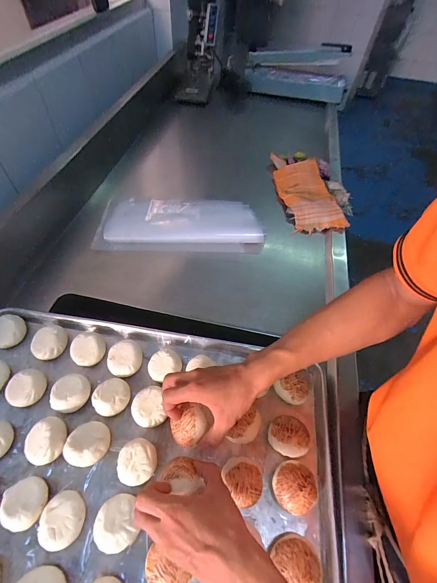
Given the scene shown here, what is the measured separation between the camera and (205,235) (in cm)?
68.7

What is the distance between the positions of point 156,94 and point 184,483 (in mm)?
1293

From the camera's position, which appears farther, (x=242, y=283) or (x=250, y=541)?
(x=242, y=283)

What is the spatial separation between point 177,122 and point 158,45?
0.290 m

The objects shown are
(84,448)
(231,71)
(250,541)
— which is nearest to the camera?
(250,541)

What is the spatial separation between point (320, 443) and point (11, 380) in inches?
19.44

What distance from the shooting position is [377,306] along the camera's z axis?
37.0cm

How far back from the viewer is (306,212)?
0.763 meters

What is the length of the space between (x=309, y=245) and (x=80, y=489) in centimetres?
67.0

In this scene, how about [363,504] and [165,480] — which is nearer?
[165,480]

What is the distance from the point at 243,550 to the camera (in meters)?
0.269

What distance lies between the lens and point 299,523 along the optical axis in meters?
0.387

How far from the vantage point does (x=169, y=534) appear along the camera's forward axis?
28.2 centimetres

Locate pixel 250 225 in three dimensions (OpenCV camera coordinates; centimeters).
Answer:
(8.0, -16.4, 70.0)

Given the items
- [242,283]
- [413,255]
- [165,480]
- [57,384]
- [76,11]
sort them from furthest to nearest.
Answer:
[76,11]
[242,283]
[57,384]
[165,480]
[413,255]

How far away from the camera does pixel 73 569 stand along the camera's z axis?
0.343 metres

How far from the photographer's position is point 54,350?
477 millimetres

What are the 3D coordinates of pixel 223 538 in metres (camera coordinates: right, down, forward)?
(0.005, 0.242, 0.277)

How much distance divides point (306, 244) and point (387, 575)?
606 millimetres

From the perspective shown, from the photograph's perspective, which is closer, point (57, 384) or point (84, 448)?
point (84, 448)

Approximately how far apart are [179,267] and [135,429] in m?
0.336

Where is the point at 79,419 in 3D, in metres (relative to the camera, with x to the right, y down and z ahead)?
(-0.217, 0.200, 0.441)

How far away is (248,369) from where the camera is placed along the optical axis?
37.8cm
